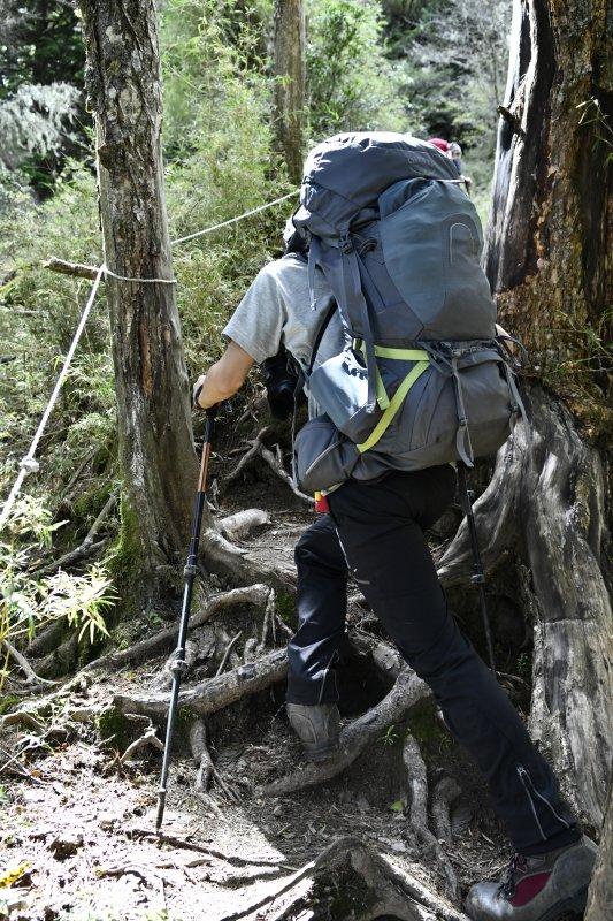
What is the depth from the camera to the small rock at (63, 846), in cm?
318.4
